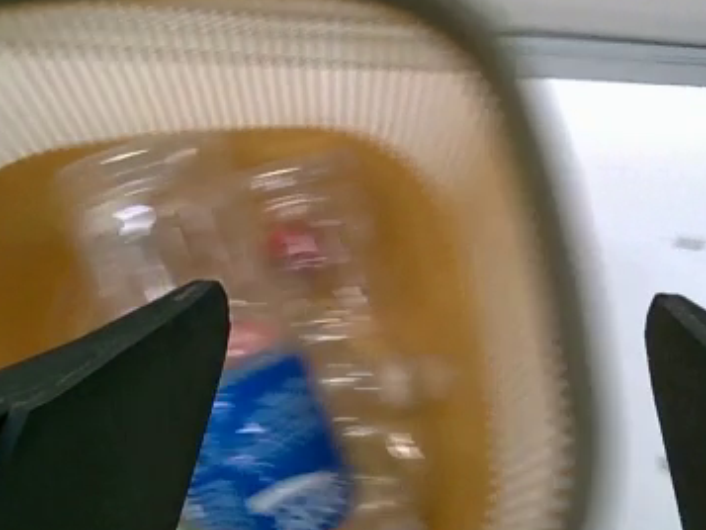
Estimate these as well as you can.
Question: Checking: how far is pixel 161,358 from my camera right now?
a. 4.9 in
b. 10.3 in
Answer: a

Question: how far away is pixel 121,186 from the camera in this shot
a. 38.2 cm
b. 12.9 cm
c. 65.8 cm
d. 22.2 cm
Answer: a

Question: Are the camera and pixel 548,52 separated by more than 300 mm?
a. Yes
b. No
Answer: a

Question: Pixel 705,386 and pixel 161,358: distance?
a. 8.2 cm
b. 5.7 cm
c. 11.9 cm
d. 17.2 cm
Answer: a

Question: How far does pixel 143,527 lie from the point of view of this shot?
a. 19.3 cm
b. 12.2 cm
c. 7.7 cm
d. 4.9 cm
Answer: b

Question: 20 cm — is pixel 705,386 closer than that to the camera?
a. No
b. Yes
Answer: b

